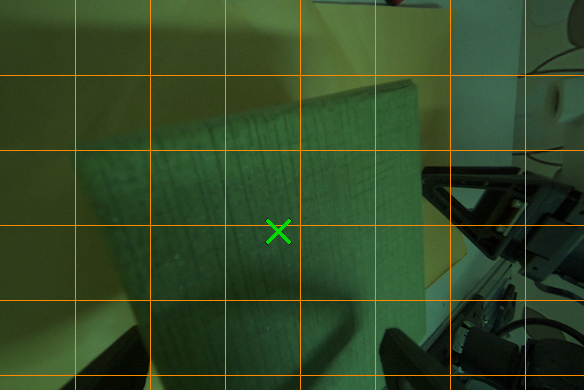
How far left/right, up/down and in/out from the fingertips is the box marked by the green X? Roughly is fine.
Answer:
0 in right / 2 in up / 0 in forward
